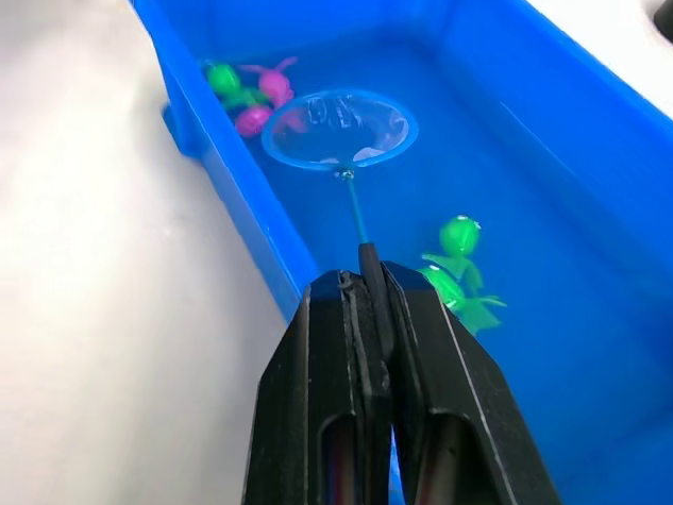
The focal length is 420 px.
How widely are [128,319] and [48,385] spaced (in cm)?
4.0

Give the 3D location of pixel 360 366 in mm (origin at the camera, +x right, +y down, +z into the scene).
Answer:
(4, 17, 63)

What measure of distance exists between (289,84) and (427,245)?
0.433 ft

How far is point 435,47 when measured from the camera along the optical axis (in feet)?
0.918

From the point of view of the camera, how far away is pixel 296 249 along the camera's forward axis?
13.0 centimetres

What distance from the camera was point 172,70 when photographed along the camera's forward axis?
0.173 meters

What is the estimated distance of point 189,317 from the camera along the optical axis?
0.198m

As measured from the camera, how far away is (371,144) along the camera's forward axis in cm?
20.7

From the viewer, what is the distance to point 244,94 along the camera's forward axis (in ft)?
0.782

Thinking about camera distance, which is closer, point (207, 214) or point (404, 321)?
point (404, 321)

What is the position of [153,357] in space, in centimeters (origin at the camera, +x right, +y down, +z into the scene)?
(-8.2, 4.7, 18.7)

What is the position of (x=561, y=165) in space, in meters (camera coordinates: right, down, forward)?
(0.128, -0.049, 0.234)

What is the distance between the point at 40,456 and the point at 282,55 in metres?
0.239

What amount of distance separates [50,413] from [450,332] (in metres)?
0.182

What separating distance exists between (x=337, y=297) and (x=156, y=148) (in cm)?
21.1

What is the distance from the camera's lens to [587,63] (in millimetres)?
207

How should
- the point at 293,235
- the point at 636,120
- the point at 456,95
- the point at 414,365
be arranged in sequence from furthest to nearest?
the point at 456,95, the point at 636,120, the point at 293,235, the point at 414,365

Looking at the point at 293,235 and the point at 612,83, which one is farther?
the point at 612,83

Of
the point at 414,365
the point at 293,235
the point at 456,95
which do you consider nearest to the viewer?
the point at 414,365

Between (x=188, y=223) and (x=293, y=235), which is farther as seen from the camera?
(x=188, y=223)

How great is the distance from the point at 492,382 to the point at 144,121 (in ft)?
0.840

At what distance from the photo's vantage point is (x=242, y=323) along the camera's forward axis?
0.199 meters

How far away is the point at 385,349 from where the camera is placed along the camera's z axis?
6.8 cm
